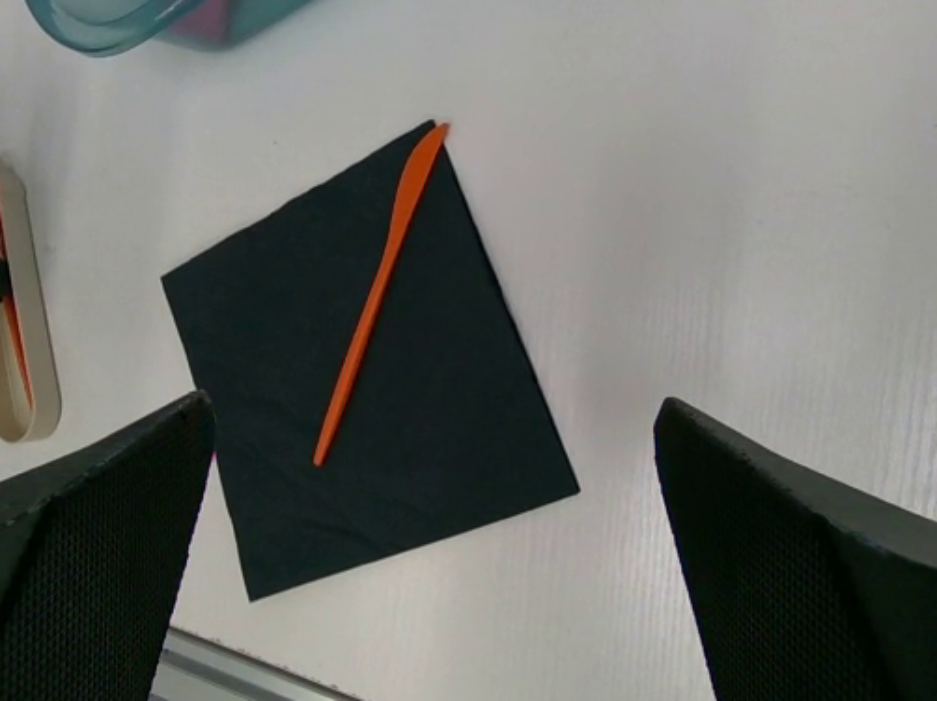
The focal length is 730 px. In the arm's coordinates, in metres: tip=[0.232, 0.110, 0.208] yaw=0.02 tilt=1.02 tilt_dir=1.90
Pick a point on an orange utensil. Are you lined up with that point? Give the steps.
Orange utensil: at (415, 176)
Spot straight below the gripper: (635, 387)
Offset right in the picture ~ -0.107 m
Offset up in the picture ~ 0.106 m
Picture right, in the arm's axes = (cos(yaw), sin(yaw)) = (cos(0.02), sin(0.02)) = (1.000, 0.020)
Picture up, in the arm's axes = (-sin(yaw), cos(yaw)) = (-0.020, 1.000)
Move = offset right * picture right + offset up * picture up = -0.107 * (1.000, 0.020) + 0.106 * (-0.020, 1.000) = (-0.109, 0.104) m
Target = tip + move = (0.232, 0.110) + (-0.109, 0.104) = (0.123, 0.214) m
Distance to move = sqrt((-0.109)**2 + 0.104**2) = 0.151 m
Lined up (within 0.02 m)? 0.151 >= 0.02, so no
